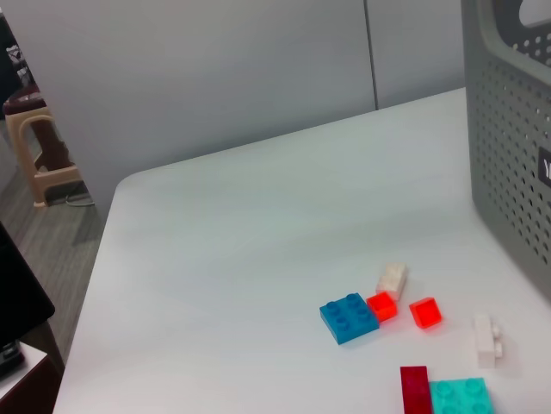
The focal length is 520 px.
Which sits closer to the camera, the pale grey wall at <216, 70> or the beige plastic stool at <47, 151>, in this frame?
Going with the pale grey wall.

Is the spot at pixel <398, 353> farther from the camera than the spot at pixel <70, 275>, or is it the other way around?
The spot at pixel <70, 275> is the more distant one.

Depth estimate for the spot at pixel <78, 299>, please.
Its depth is about 175.3 cm.

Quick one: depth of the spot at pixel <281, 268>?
Its depth is about 44.4 cm.

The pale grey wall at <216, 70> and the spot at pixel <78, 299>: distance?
The distance is about 135.0 cm.

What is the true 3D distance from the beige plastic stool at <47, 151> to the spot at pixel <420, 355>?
233.5 cm or so.

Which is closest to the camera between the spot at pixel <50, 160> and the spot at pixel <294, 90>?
That would be the spot at pixel <294, 90>.

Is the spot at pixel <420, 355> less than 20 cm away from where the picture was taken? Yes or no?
no

